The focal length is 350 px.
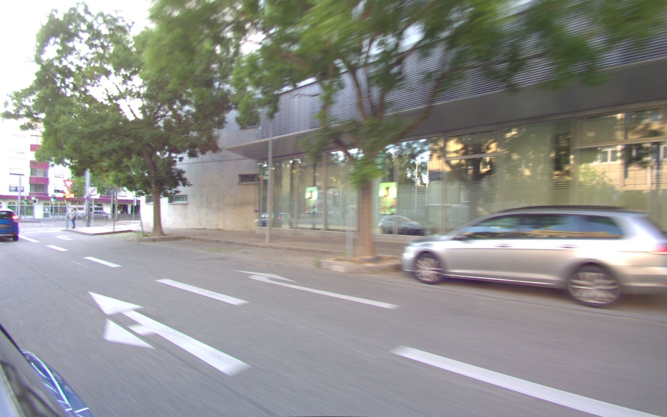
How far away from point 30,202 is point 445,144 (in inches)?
2930

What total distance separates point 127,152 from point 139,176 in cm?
569

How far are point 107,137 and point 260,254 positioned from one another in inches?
290

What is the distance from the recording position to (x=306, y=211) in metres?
16.3

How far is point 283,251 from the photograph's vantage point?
12.6 meters

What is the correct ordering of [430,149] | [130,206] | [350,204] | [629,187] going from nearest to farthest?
[629,187] → [430,149] → [350,204] → [130,206]

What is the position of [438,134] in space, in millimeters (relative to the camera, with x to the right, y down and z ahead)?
(3763, -2421, 11875)

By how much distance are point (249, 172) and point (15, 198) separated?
61.9m

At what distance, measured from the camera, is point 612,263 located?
497 centimetres

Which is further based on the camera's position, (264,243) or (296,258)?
(264,243)

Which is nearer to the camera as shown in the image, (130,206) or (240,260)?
(240,260)

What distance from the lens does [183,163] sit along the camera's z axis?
22702 mm

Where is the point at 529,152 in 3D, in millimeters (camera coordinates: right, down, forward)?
(6003, -1597, 10354)

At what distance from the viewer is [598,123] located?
9.22 meters

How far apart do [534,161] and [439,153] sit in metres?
4.02

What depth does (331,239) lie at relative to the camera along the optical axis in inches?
587

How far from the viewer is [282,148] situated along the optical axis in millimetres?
15830

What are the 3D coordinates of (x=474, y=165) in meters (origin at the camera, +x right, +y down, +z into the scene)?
(5.86, -1.64, 13.86)

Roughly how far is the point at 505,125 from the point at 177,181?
1727cm

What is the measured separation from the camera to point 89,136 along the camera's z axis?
42.4 ft

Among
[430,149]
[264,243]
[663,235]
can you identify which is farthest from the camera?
[264,243]

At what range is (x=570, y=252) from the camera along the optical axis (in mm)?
5314

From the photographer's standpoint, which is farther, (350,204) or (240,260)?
(350,204)
